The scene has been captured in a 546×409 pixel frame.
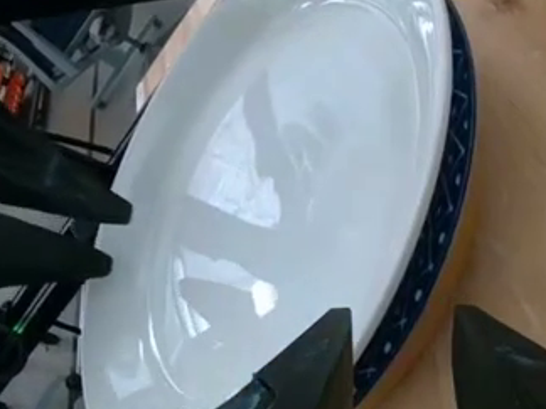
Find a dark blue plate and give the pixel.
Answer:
(455,120)

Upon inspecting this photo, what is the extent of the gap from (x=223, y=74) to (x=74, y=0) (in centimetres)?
10.8

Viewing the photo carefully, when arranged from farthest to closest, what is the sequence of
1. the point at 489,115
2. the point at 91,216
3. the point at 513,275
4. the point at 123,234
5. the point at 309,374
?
the point at 123,234
the point at 91,216
the point at 489,115
the point at 513,275
the point at 309,374

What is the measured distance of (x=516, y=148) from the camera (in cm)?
18.1

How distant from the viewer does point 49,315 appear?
531 mm

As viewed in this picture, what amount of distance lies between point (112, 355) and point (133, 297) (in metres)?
0.03

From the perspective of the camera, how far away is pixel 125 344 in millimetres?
261

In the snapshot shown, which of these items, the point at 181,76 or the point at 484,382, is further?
the point at 181,76

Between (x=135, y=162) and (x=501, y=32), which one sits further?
(x=135, y=162)

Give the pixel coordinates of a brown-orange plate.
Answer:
(449, 265)

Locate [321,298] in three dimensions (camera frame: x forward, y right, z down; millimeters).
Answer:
(206, 19, 36)

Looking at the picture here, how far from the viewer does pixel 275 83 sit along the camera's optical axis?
10.82 inches

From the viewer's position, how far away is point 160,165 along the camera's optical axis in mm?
309

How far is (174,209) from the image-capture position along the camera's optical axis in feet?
0.99

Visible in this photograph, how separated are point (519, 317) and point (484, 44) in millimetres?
114

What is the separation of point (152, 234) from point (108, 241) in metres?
0.02

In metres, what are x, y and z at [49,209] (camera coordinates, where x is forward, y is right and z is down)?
(0.234, -0.088, 0.003)

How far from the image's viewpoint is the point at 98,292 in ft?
0.90

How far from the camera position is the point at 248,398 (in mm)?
67
